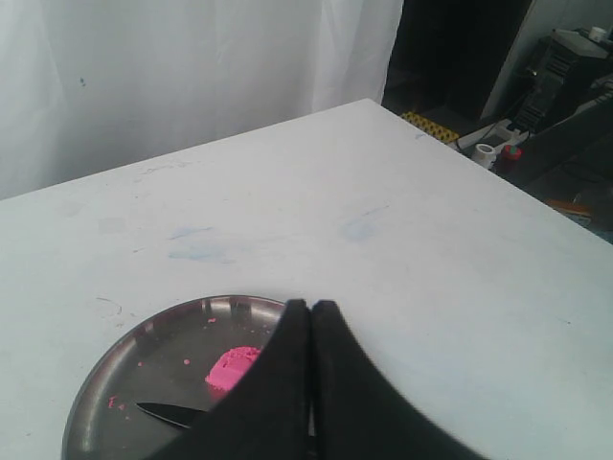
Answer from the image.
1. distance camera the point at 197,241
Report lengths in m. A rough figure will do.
Looking through the camera, the point at 197,241 is about 0.59 m away.
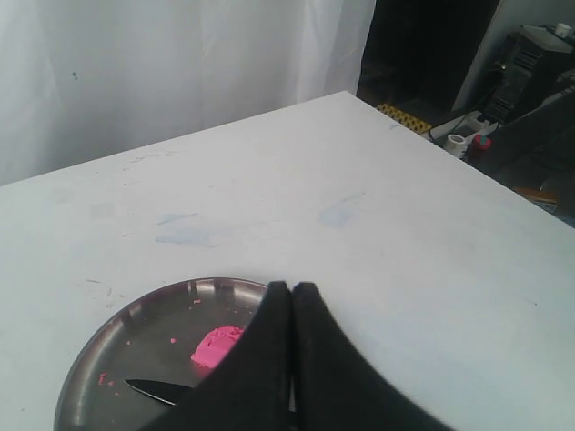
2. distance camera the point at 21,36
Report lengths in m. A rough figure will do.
Looking through the camera, the point at 21,36 is about 0.61 m away.
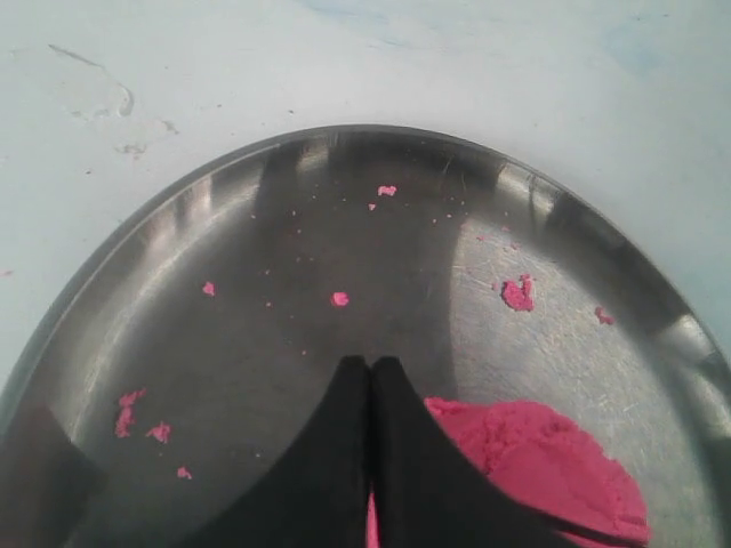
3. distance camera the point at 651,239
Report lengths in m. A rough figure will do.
Looking through the camera, the point at 651,239 is about 0.28 m away.
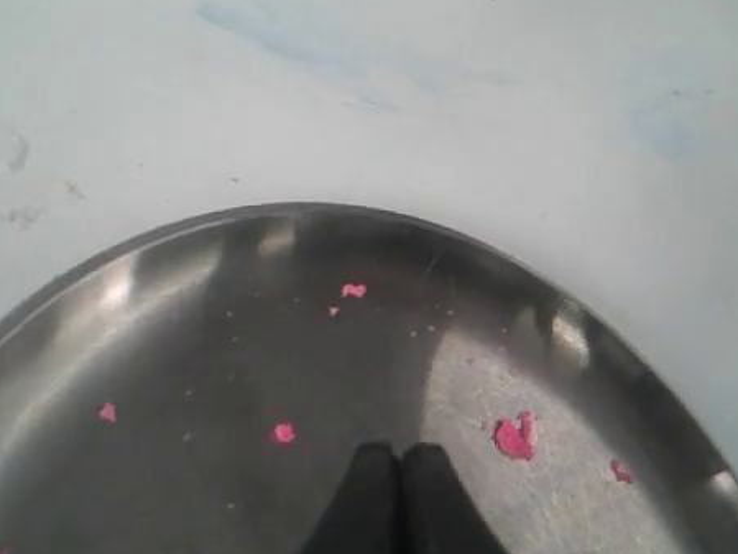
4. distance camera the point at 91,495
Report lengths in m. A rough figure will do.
Looking through the camera, the point at 91,495 is about 0.17 m away.
